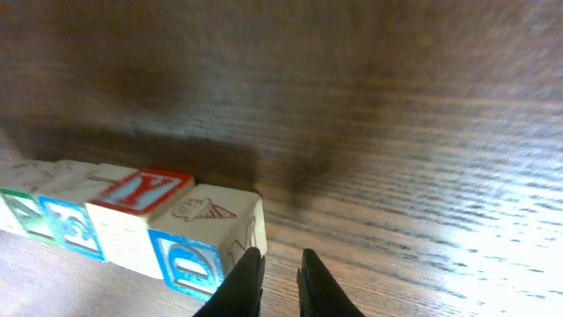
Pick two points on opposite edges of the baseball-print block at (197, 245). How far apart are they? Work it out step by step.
Real size ≈ 4.4 cm
Edges: (163, 273), (259, 196)
Size in pixels = √((259 - 163)² + (273 - 196)²) = 123 px
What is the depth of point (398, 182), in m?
0.09
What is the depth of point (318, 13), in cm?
7.8
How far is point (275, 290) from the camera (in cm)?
13.4
